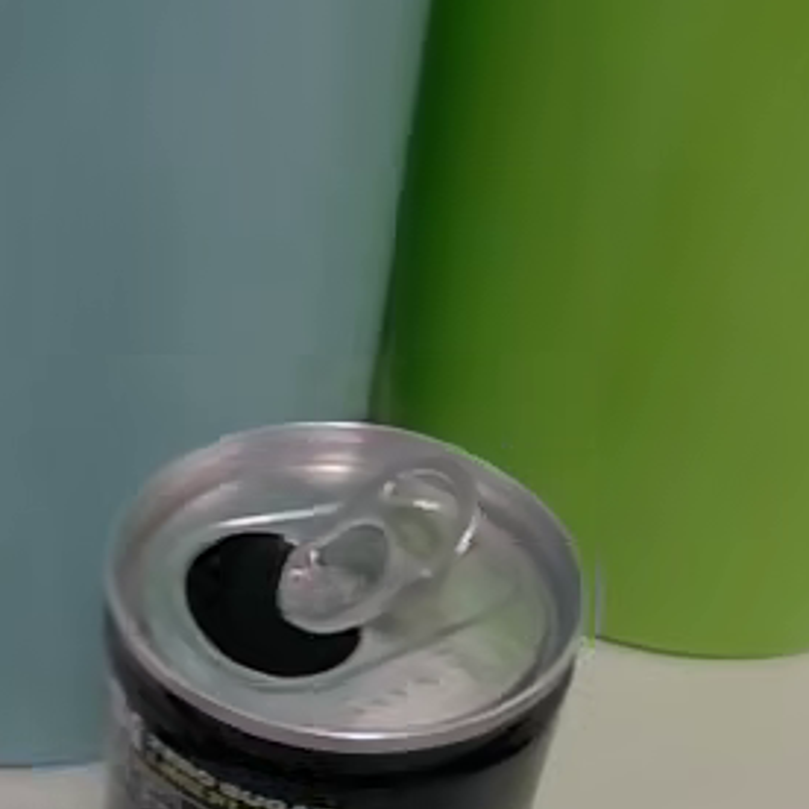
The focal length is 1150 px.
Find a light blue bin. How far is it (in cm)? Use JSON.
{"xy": [10, 77], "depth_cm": 14.0}
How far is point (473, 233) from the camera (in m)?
0.227
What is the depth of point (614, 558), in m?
0.254
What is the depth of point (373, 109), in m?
0.182
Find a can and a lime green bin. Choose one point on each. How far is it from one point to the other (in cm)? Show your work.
Can: pixel (332, 722), depth ≈ 10.9 cm
Lime green bin: pixel (740, 148), depth ≈ 19.3 cm
Offset across the image ≈ 10.7 cm
Depth offset = 19.3 - 10.9 = 8.4 cm
Straight-line distance = sqrt(offset across the image^2 + depth offset^2) = sqrt(10.7^2 + 8.4^2) = 13.6 cm
